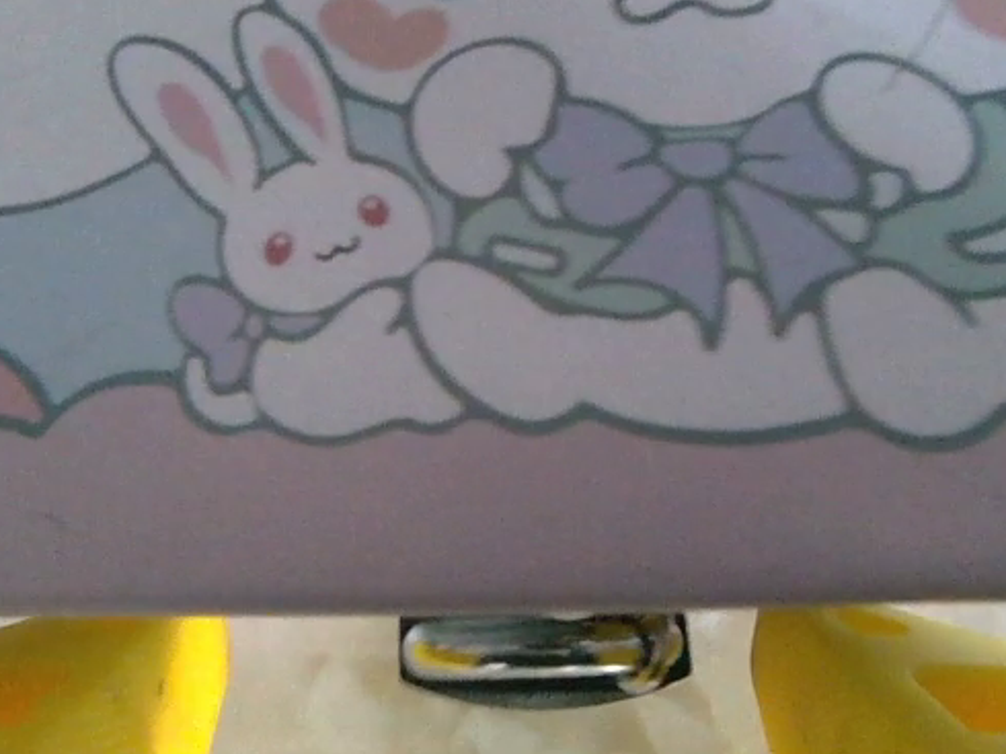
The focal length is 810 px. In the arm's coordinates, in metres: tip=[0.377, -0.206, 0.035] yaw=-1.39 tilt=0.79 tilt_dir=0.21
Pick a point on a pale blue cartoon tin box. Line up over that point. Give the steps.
Pale blue cartoon tin box: at (497, 239)
Spot straight below the gripper: (490, 622)
Offset right in the picture: about 0.002 m
Offset up in the picture: about 0.024 m
Picture right, in the arm's axes = (cos(yaw), sin(yaw)) = (cos(-1.39), sin(-1.39)) = (0.180, -0.984)
Picture up, in the arm's axes = (-sin(yaw), cos(yaw)) = (0.984, 0.180)
Move = offset right * picture right + offset up * picture up = 0.002 * (0.180, -0.984) + 0.024 * (0.984, 0.180) = (0.024, 0.002) m
Target = tip + move = (0.377, -0.206) + (0.024, 0.002) = (0.401, -0.204) m
Length of the move = sqrt(0.024^2 + 0.002^2) = 0.024 m
Lined up before the move (within 0.02 m)? 0.024 >= 0.02, so no
